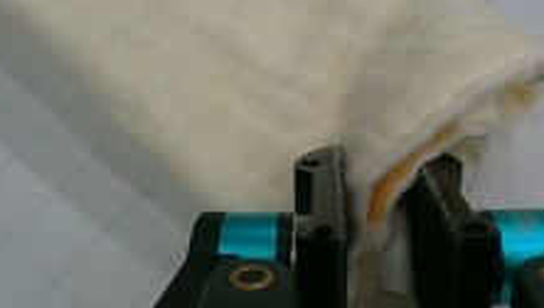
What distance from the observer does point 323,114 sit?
11.4cm

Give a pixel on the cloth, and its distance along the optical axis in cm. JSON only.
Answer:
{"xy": [203, 38], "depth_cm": 14.2}

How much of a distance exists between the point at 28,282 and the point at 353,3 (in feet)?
0.334

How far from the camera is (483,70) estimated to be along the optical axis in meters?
0.093

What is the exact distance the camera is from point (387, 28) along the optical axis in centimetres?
12.1

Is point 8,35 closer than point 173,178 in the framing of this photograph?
No

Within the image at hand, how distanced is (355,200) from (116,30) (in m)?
0.092

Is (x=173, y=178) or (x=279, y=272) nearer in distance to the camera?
(x=279, y=272)

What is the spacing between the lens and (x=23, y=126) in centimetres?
15.7

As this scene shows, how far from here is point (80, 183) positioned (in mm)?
141

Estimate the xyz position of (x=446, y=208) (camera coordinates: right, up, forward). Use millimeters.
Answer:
(26, -8, 77)

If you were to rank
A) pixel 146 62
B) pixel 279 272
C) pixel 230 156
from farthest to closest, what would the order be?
pixel 146 62, pixel 230 156, pixel 279 272

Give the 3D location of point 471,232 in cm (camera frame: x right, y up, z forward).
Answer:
(2.8, -1.1, 7.2)

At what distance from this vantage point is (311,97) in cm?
11.9

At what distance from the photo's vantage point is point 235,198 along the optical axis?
4.31 inches

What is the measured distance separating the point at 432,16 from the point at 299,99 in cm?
3.4

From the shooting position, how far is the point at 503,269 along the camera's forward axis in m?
0.073

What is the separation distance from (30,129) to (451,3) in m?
0.117
